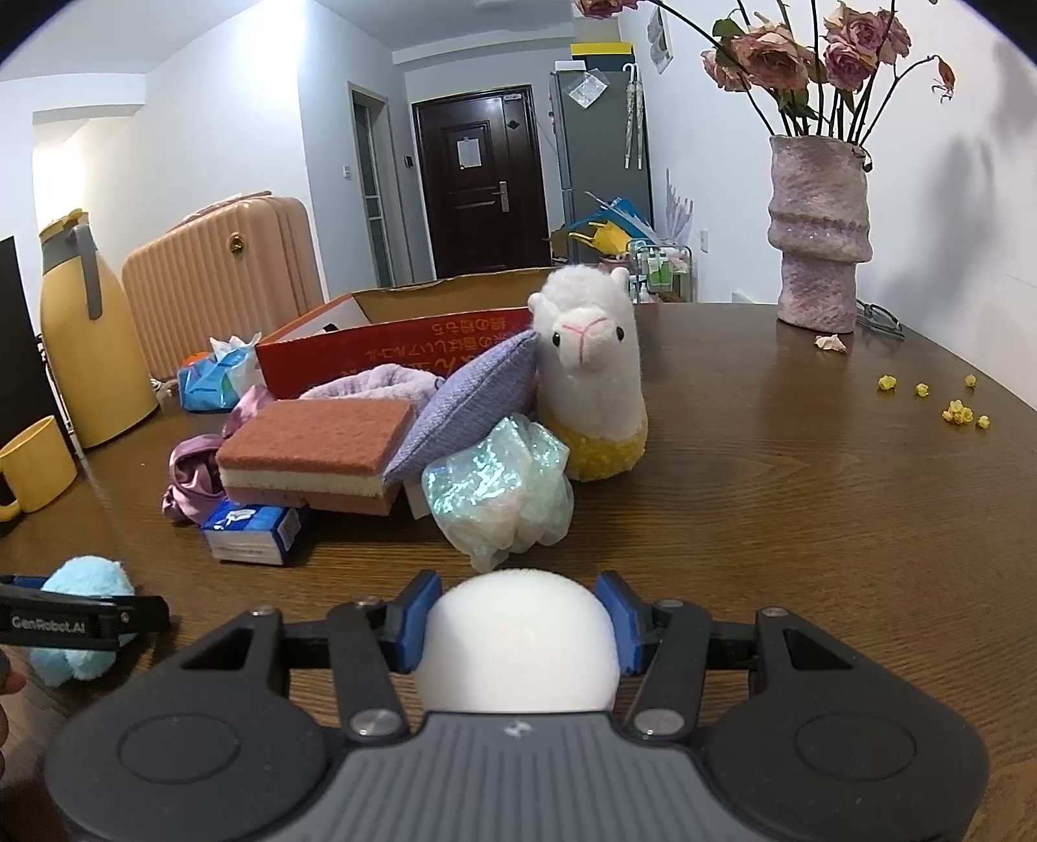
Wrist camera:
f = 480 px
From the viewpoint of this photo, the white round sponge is 10.3 centimeters away.
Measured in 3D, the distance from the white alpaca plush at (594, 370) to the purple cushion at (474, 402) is 5.3 centimeters.
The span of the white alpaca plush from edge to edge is 4.8 centimeters.
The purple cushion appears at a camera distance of 20.7 centimeters.
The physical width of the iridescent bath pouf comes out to 5.9 centimeters.
